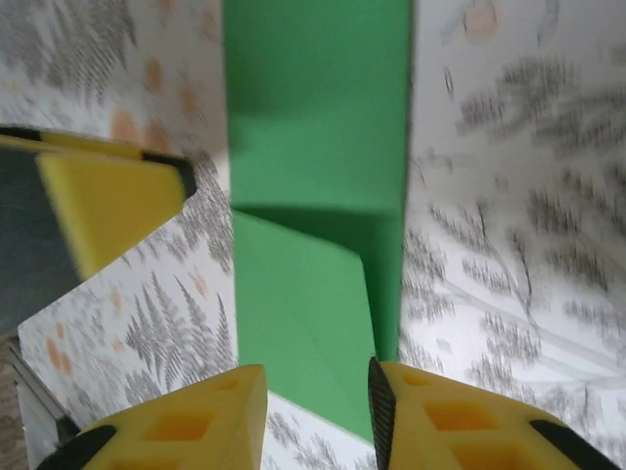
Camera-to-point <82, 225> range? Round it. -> 10 centimeters
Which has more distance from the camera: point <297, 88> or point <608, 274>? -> point <297, 88>
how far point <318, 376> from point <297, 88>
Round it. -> 13 centimeters
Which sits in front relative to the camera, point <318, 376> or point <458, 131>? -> point <458, 131>
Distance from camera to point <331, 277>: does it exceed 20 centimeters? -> no
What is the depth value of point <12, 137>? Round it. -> 15 centimeters
